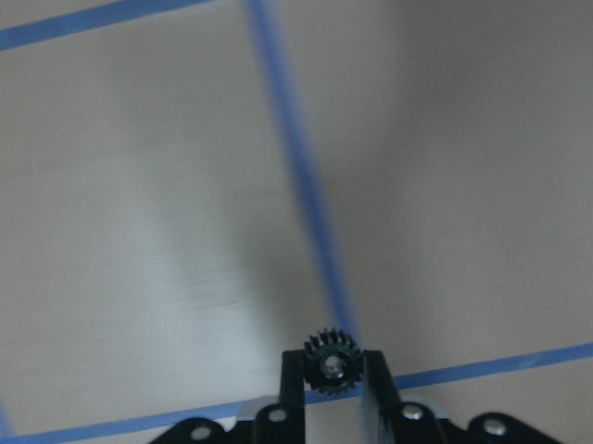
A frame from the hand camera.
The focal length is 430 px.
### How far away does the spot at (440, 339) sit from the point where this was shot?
Close to 10.5 inches.

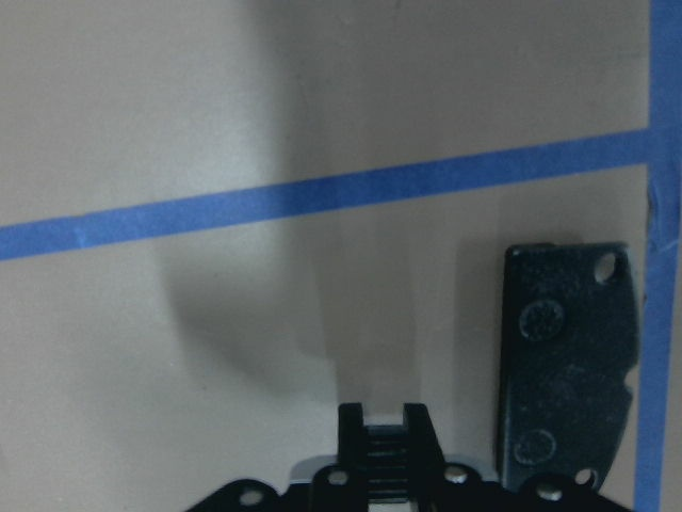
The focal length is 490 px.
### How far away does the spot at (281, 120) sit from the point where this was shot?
Close to 5.4 inches.

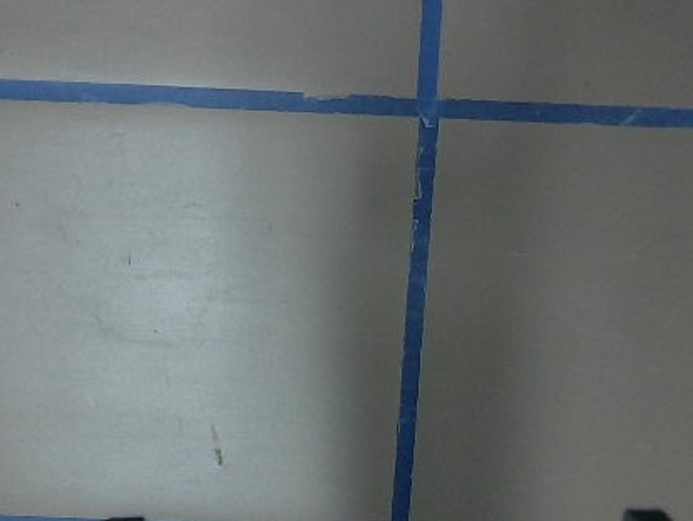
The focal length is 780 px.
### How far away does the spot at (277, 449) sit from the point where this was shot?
Close to 16.9 inches.

